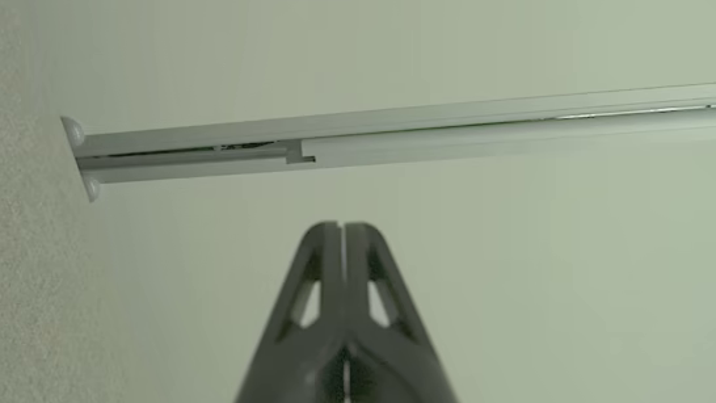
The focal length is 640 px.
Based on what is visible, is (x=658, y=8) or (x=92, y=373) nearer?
(x=92, y=373)

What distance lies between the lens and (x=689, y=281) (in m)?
0.918

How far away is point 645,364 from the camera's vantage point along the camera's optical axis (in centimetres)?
100.2

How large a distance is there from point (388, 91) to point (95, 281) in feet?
1.422

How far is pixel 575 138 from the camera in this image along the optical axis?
30.92 inches

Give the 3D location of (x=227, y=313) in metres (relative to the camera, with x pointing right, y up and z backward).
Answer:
(-0.181, -0.155, -0.898)

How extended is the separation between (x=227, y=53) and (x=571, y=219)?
1.605 ft

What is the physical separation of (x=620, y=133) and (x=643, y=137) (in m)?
0.029

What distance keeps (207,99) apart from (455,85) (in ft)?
0.943

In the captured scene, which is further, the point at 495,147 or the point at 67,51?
the point at 495,147

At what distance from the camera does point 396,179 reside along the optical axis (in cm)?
80.7

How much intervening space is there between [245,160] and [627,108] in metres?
0.468

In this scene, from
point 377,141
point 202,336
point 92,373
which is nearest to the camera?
point 92,373

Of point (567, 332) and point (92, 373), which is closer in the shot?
point (92, 373)

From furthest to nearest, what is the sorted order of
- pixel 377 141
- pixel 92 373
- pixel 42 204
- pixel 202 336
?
pixel 202 336, pixel 377 141, pixel 92 373, pixel 42 204

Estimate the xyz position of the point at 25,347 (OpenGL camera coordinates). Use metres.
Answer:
(-0.156, -0.068, -0.301)

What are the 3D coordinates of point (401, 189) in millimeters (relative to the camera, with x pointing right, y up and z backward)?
(57, 16, -815)

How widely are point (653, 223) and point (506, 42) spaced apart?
341mm

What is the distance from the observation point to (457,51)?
72.9 centimetres

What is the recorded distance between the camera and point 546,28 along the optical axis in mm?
720

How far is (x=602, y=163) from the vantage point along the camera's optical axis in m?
0.812

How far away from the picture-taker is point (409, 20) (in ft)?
2.311

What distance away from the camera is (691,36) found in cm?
73.6
